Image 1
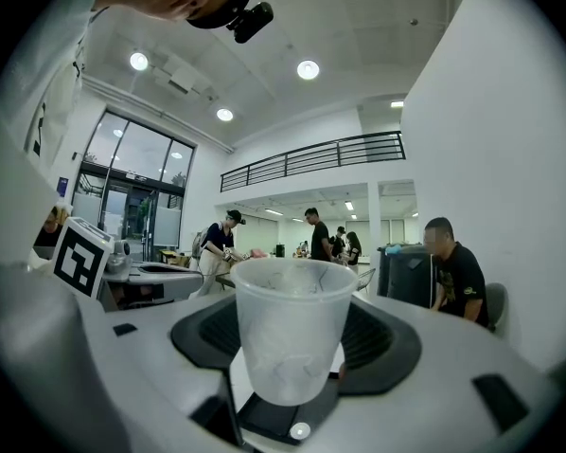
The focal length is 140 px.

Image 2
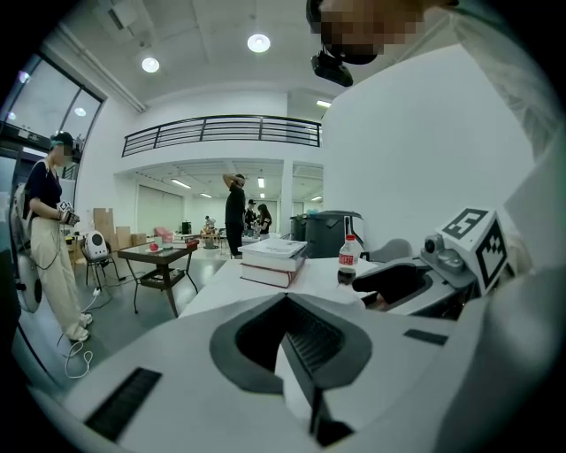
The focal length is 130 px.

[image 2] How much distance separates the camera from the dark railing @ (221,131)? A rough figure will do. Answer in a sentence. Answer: As far as I can tell, the dark railing @ (221,131) is 2.8 m from the camera.
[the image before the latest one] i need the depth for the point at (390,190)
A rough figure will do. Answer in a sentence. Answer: The z-distance from the camera to the point at (390,190) is 3.0 m.
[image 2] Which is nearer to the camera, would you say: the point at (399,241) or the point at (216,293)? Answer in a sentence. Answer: From the camera's viewpoint, the closer of the point at (399,241) and the point at (216,293) is the point at (216,293).
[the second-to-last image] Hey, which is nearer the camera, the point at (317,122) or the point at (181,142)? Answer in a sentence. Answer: Of the point at (317,122) and the point at (181,142), the shallower in depth is the point at (317,122).
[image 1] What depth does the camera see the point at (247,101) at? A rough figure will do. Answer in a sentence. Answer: Measured from the camera, the point at (247,101) is 3.9 m away.
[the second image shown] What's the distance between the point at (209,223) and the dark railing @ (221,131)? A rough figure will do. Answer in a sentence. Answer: The point at (209,223) and the dark railing @ (221,131) are 4.1 m apart.
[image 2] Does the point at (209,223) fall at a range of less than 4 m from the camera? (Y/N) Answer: N
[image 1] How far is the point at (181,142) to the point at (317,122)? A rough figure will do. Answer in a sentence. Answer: Measured point to point, the point at (181,142) and the point at (317,122) are 4.9 m apart.
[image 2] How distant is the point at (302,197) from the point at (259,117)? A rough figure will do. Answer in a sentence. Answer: The distance separating the point at (259,117) and the point at (302,197) is roughly 3.8 m.
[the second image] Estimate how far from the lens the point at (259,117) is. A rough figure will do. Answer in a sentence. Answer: The depth of the point at (259,117) is 2.8 m.
